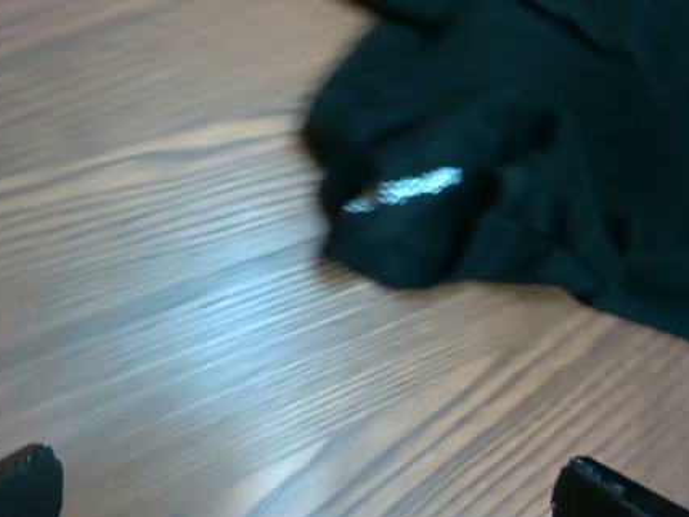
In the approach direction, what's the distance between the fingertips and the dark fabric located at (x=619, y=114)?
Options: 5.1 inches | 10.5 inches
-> 10.5 inches
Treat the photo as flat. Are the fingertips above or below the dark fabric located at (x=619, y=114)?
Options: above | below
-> below
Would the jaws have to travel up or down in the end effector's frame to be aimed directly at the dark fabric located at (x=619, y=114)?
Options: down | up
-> up
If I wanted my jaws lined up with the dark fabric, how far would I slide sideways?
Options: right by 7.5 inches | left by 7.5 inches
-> right by 7.5 inches
